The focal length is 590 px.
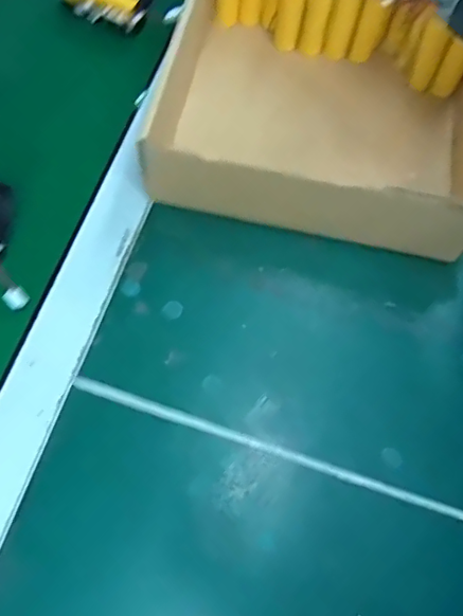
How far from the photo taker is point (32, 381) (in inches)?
15.29

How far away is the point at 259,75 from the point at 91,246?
0.206m

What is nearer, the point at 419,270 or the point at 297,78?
the point at 419,270

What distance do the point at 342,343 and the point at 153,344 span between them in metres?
0.131

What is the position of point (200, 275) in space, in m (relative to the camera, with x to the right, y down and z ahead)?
(-0.023, -0.024, 0.434)

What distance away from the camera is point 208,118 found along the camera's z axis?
511 millimetres

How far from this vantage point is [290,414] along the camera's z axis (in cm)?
39.8

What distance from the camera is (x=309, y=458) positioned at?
39.0 centimetres

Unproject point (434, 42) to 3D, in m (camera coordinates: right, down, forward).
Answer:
(0.164, -0.214, 0.468)

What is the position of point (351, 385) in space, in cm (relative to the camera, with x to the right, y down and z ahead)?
(8.1, 5.2, 41.0)

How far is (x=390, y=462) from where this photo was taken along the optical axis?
396 mm

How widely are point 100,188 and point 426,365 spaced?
0.884ft

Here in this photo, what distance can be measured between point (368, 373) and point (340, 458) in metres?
0.061

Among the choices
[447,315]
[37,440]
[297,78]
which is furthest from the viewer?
[297,78]

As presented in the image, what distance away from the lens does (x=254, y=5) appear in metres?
0.506

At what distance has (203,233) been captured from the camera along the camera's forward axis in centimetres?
44.8

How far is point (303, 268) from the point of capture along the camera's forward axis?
43.9cm

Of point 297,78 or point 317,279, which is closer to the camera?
point 317,279

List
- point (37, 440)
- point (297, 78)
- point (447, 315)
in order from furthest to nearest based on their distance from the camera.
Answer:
point (297, 78) > point (447, 315) > point (37, 440)

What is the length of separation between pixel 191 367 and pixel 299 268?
11.1 centimetres

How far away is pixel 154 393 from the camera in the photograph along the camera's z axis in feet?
1.294

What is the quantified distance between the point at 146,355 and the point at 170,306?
40mm

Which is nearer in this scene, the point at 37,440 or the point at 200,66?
the point at 37,440
